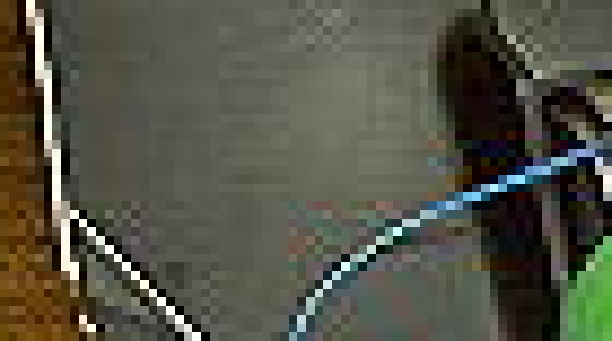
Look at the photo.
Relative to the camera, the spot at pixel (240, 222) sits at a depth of 40.2 cm.
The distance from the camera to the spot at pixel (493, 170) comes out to 39.8 cm.
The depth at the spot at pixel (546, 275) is 38.4 cm.
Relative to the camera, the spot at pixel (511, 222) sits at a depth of 38.8 cm.
